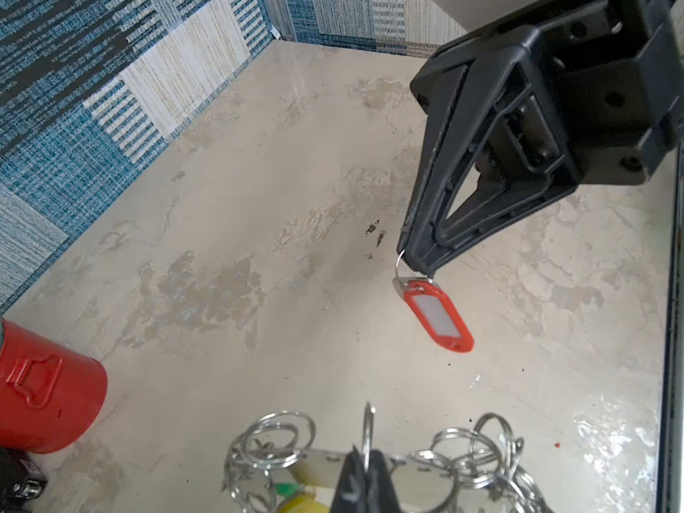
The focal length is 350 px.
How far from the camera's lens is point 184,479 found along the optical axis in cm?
32.5

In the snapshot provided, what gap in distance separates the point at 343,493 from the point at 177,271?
436 mm

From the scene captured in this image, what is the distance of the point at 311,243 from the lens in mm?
445

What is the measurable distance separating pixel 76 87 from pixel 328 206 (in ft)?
1.252

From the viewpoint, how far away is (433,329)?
0.169m

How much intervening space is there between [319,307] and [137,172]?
1.388ft

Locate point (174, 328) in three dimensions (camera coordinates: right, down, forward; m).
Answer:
(-0.189, 0.077, 0.415)

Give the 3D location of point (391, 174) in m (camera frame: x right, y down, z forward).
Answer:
(0.068, -0.105, 0.484)

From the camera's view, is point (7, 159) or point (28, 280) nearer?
point (7, 159)

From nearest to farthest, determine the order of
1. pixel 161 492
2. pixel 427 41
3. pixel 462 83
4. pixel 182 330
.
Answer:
pixel 462 83
pixel 161 492
pixel 182 330
pixel 427 41

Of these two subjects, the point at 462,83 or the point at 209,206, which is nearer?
the point at 462,83

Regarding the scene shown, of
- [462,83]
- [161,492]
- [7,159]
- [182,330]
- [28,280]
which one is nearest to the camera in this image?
[462,83]

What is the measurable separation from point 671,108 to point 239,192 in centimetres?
47.9

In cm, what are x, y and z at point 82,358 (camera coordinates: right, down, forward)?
(-26.7, 9.9, 38.0)

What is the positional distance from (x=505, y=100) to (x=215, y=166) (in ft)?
1.661

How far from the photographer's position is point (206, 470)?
325mm

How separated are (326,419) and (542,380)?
0.202 metres

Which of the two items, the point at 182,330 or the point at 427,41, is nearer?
the point at 182,330

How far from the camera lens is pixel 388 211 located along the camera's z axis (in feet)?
1.470

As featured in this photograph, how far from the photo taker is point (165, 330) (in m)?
0.415

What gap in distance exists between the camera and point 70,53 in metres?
0.497

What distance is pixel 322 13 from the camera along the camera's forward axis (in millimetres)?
728

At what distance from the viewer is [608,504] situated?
25.4cm
